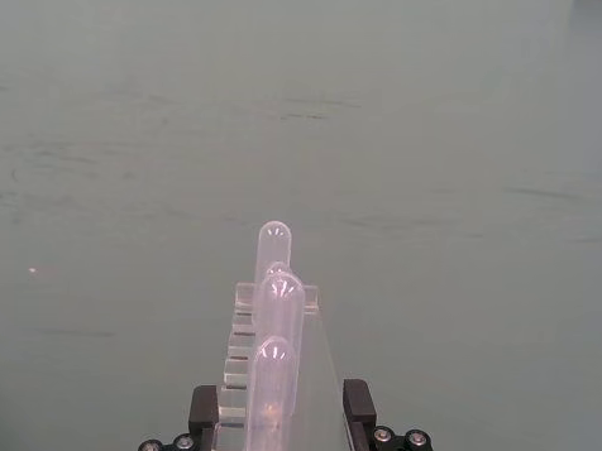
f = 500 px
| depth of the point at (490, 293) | 26 inches |
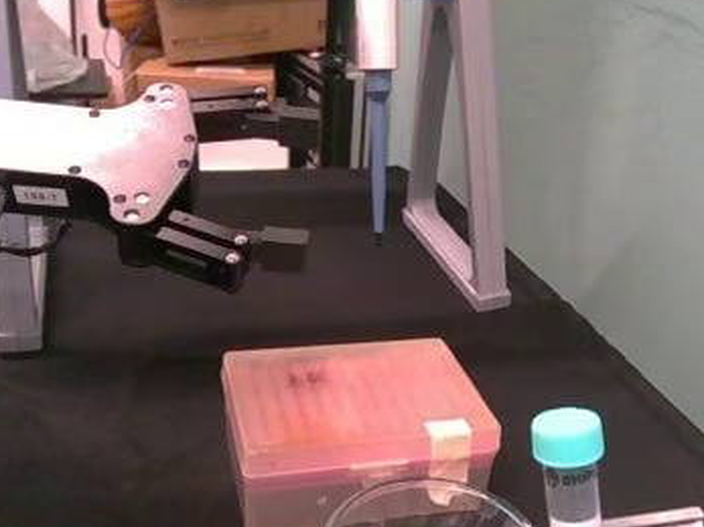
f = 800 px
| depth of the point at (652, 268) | 36 inches |
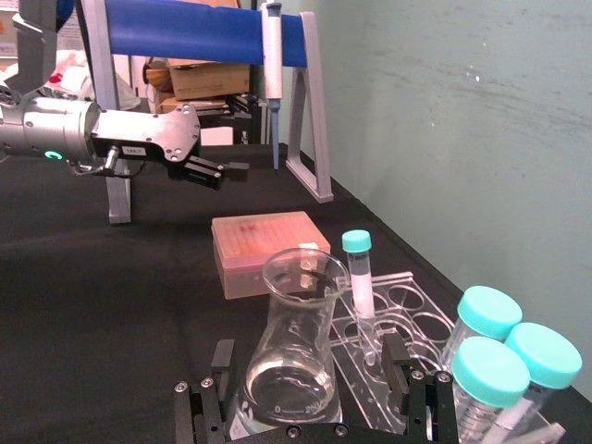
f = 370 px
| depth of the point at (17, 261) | 16 inches |
